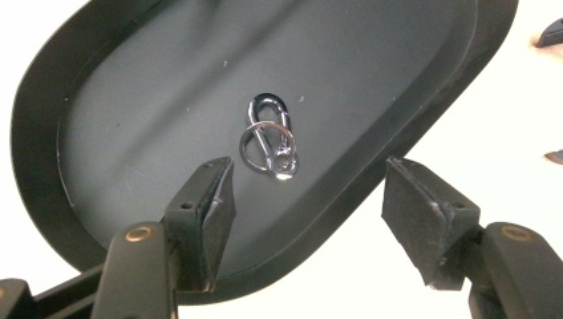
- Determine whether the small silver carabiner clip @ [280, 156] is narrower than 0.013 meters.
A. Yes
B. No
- B
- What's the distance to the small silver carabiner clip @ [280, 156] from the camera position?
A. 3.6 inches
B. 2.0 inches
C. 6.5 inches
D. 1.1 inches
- C
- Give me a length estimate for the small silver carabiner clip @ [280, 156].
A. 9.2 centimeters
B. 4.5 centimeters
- B
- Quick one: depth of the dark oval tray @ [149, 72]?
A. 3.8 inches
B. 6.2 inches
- B
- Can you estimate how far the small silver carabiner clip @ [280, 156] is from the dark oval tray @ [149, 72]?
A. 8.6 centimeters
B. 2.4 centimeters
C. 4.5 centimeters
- A
